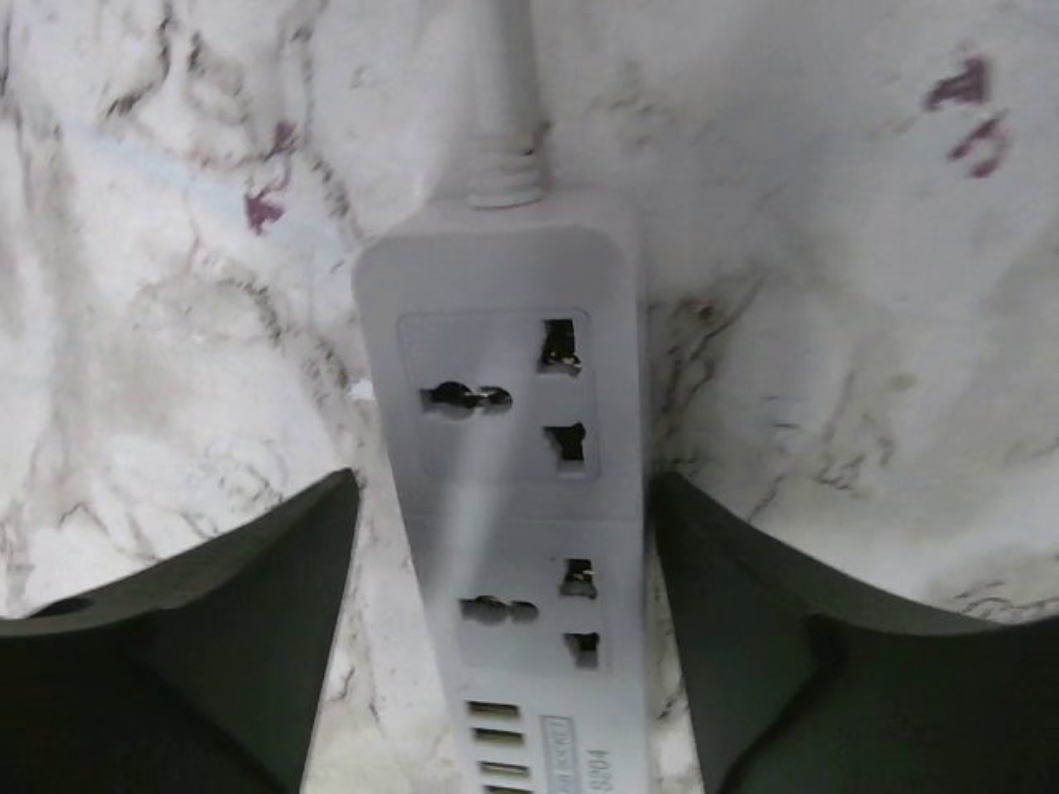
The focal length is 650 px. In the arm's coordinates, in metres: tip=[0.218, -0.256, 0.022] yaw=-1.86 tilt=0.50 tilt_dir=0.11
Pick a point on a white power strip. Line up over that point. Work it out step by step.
White power strip: pixel (502, 315)
Spot straight below the gripper: (505, 487)
Offset right in the picture ~ 0.007 m
Offset up in the picture ~ 0.049 m
Picture right, in the arm's axes = (cos(yaw), sin(yaw)) = (cos(-1.86), sin(-1.86)) = (-0.285, -0.958)
Picture up, in the arm's axes = (-sin(yaw), cos(yaw)) = (0.958, -0.285)
Move = offset right * picture right + offset up * picture up = 0.007 * (-0.285, -0.958) + 0.049 * (0.958, -0.285) = (0.045, -0.021) m
New position = tip + move = (0.218, -0.256) + (0.045, -0.021) = (0.263, -0.277) m
Length of the move = sqrt(0.045**2 + (-0.021)**2) = 0.050 m
Lined up to begin with (within 0.02 m)? 0.050 >= 0.02, so no
